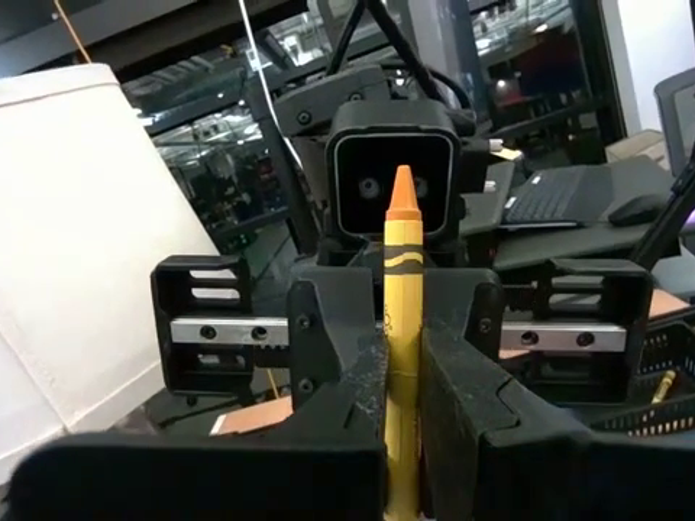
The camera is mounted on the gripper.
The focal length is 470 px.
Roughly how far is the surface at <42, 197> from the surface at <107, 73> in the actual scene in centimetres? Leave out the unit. 11.2
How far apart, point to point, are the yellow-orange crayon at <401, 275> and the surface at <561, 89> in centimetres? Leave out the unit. 370.4
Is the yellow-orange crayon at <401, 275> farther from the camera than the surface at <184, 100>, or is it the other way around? surface at <184, 100>
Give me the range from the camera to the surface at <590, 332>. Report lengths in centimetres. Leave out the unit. 17.3
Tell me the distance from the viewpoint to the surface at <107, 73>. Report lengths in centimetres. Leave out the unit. 32.3
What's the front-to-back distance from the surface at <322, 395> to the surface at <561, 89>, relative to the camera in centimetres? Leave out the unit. 320.8
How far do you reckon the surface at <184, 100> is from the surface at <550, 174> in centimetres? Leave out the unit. 283.0
